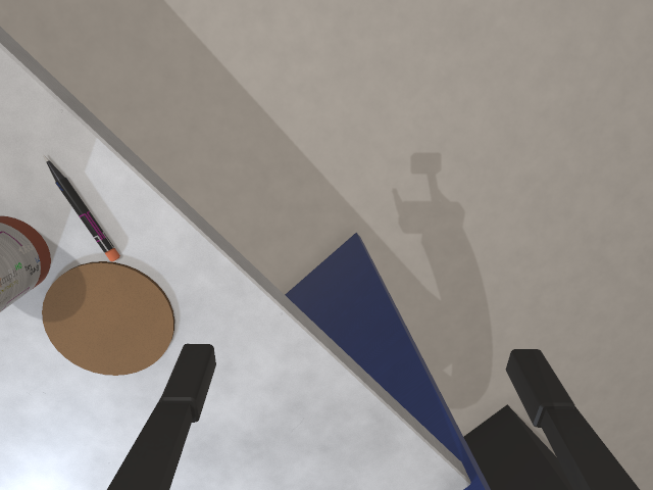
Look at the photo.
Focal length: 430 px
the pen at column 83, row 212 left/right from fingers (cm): left by 19
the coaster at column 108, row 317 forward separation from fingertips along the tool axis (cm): 20
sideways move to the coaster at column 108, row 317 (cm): left by 19
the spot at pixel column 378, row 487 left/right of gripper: right
